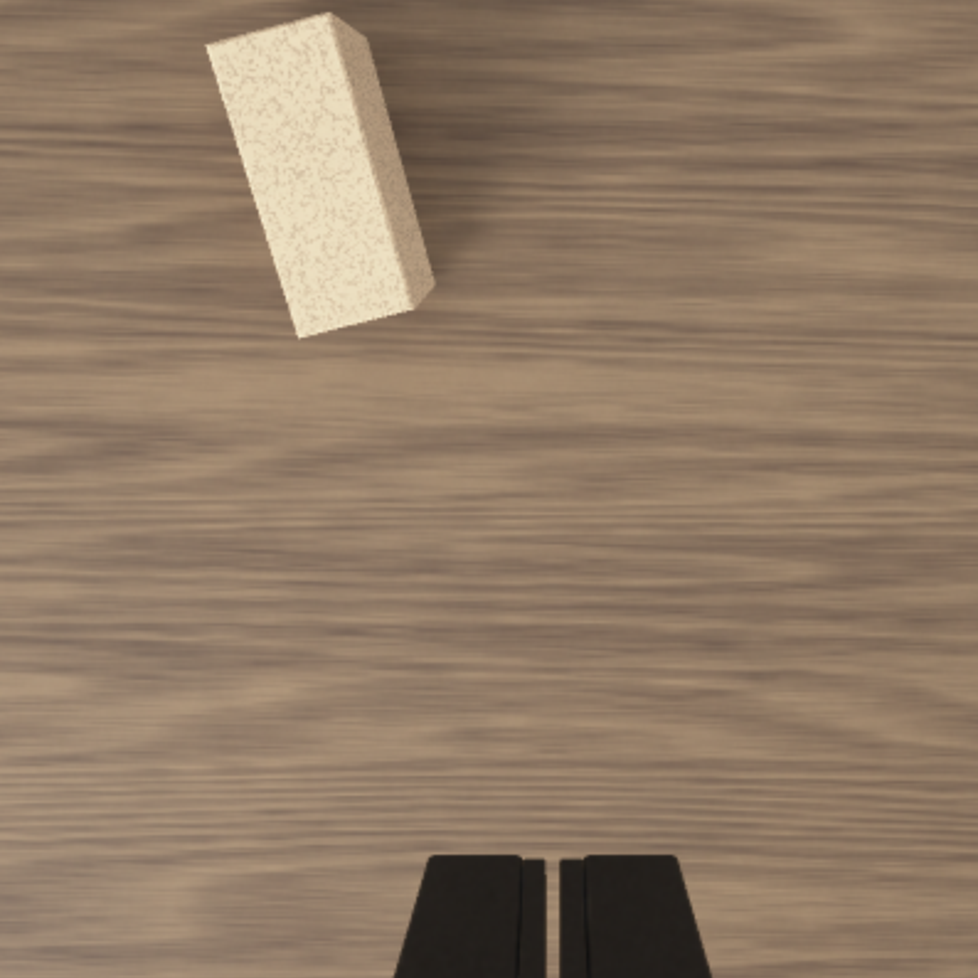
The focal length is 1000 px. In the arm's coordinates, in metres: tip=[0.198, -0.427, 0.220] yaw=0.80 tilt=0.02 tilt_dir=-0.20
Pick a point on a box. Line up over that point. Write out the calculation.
Box: at (323, 171)
Going straight down, the gripper lands at: (544, 365)
Offset right in the picture ~ -0.054 m
Offset up in the picture ~ 0.059 m
Picture right, in the arm's axes = (cos(yaw), sin(yaw)) = (cos(0.80), sin(0.80)) = (0.697, 0.717)
Picture up, in the arm's axes = (-sin(yaw), cos(yaw)) = (-0.717, 0.697)
Move = offset right * picture right + offset up * picture up = -0.054 * (0.697, 0.717) + 0.059 * (-0.717, 0.697) = (-0.080, 0.002) m
Goal = tip + move = (0.198, -0.427) + (-0.080, 0.002) = (0.118, -0.425) m
Distance to move = sqrt((-0.080)**2 + 0.002**2) = 0.080 m
Lined up before moving (within 0.02 m)? 0.080 >= 0.02, so no
